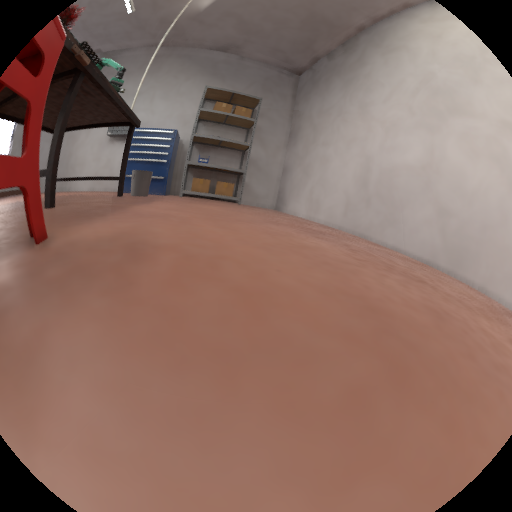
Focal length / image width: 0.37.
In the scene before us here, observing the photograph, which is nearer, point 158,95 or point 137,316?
point 137,316

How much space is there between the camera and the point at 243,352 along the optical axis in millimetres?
120

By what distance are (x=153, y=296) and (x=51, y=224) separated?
0.47 m

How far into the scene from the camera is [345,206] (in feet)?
5.64

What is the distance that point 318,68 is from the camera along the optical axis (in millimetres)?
1927

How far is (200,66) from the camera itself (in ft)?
6.58

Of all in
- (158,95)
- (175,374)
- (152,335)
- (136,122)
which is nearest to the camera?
(175,374)

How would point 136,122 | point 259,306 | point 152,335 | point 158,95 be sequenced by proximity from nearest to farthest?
1. point 152,335
2. point 259,306
3. point 136,122
4. point 158,95

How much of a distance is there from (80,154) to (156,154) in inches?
68.24

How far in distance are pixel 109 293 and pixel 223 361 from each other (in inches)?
5.02

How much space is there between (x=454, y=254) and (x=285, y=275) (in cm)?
126.6

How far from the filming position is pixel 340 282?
0.963ft

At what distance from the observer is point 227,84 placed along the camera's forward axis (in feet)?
7.53

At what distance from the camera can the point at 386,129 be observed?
113.3 cm

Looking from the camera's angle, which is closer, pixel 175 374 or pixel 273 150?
pixel 175 374

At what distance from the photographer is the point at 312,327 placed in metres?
0.16

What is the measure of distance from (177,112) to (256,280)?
338.2cm

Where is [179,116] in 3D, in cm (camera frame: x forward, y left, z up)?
(230.5, 125.1, 228.1)

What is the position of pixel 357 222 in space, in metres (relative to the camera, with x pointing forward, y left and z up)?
(1.566, -0.949, 0.313)

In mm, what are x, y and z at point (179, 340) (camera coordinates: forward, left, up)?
(116, 54, -60)

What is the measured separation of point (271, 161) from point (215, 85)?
178.3cm

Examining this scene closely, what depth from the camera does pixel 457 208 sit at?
666mm

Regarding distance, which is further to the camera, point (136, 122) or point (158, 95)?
point (158, 95)
